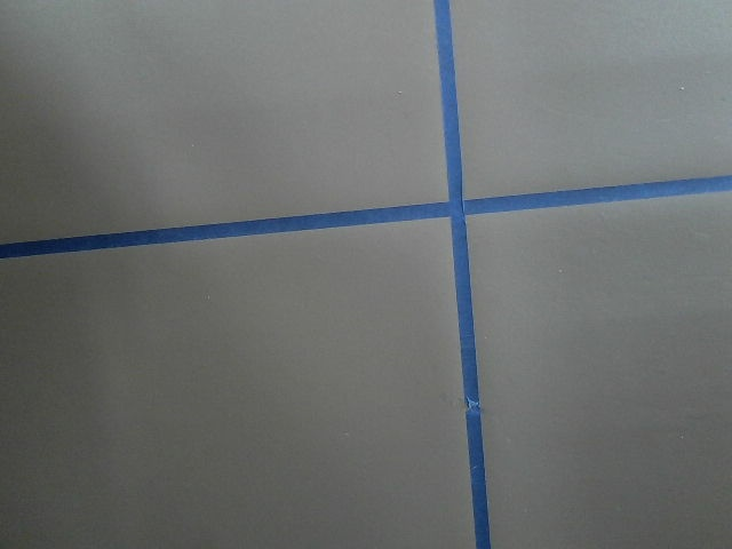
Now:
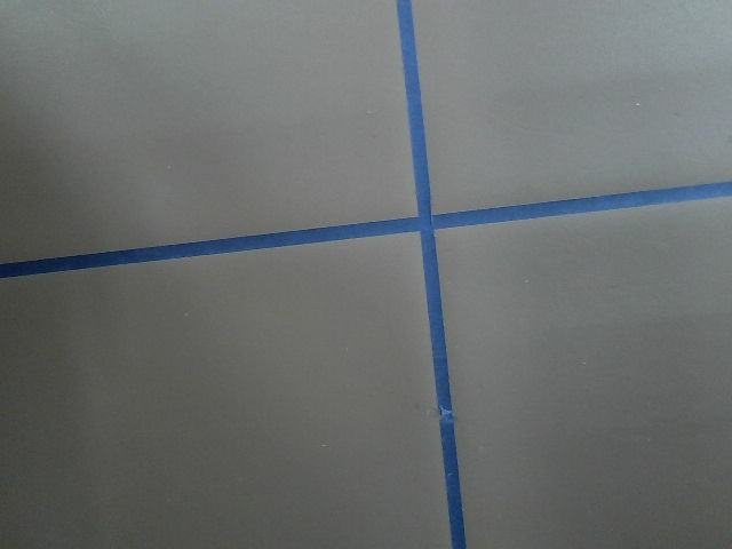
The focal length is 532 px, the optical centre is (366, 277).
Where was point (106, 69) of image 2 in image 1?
[128, 41]
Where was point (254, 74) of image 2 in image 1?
[281, 50]
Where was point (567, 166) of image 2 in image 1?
[606, 151]
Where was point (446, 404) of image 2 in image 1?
[473, 395]
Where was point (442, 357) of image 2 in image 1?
[470, 347]
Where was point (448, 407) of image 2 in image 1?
[476, 399]
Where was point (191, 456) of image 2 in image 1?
[210, 443]
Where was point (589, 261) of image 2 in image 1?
[626, 251]
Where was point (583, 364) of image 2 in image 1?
[616, 357]
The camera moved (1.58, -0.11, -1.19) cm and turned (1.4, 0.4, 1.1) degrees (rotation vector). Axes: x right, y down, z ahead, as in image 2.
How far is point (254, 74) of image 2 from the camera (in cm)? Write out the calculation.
Match in image 1: (281, 50)
Lens distortion: small
Corrected for the turn = (281, 50) rotated by (-1.4, -0.4, -1.1) degrees = (274, 67)
Shift in x = 274 - 254 = 20 px
Pixels from centre = 274 - 366 = -92 px
Depth = (focal length · move right - pixels from centre · move ahead) / shift = (532 · 1.58 - (-92) · (-1.19)) / 20 = (840.56 - 109.48) / 20 = 731.08 / 20 = 36.6 cm
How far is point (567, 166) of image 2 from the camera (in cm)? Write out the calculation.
Match in image 1: (606, 151)
Lens distortion: small
Corrected for the turn = (606, 151) rotated by (-1.4, -0.4, -1.1) degrees = (598, 161)
Shift in x = 598 - 567 = 31 px
Pixels from centre = 598 - 366 = 232 px
Depth = (focal length · move right - pixels from centre · move ahead) / shift = (532 · 1.58 - 232 · (-1.19)) / 31 = (840.56 - (-276.08)) / 31 = 1116.64 / 31 = 36.0 cm
